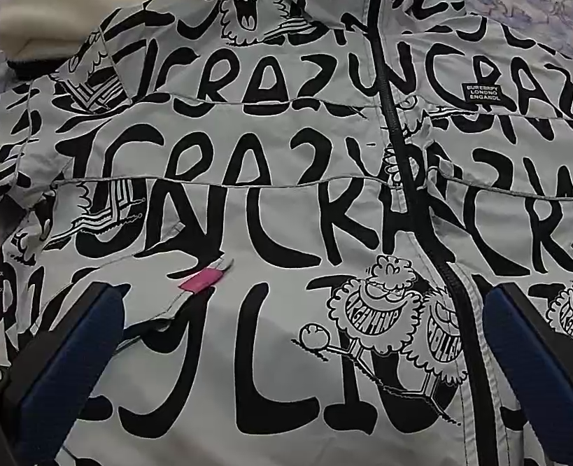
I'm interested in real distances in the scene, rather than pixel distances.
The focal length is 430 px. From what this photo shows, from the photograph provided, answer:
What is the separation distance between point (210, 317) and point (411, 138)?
25.0 cm

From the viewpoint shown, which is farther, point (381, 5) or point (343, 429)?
point (381, 5)

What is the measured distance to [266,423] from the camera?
226mm

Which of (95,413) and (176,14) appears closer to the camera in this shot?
(95,413)

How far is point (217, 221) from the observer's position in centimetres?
33.3

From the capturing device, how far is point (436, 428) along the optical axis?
0.211m

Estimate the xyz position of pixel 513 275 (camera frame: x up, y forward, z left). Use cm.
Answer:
(-3.7, 29.6, -17.1)

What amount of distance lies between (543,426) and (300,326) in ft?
0.592

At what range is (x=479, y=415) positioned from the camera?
0.215 metres

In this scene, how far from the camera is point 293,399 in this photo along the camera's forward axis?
23.0 centimetres

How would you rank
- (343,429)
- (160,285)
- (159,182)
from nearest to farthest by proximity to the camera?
(343,429) → (160,285) → (159,182)

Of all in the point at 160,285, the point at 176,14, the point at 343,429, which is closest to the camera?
the point at 343,429

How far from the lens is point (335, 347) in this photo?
240 millimetres

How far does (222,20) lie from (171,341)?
1.231ft

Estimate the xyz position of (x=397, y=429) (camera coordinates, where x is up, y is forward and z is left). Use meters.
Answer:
(-0.109, 0.213, -0.059)

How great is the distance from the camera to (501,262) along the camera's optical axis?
304 mm

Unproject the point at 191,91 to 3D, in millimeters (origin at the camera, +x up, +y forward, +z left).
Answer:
(140, 409, 97)

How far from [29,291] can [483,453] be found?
0.319 m

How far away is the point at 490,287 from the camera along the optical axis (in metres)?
0.266

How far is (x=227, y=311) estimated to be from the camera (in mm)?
253

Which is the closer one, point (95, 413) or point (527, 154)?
point (95, 413)

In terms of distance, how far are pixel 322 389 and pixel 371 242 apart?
0.114 m

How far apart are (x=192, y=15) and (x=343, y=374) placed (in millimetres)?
399
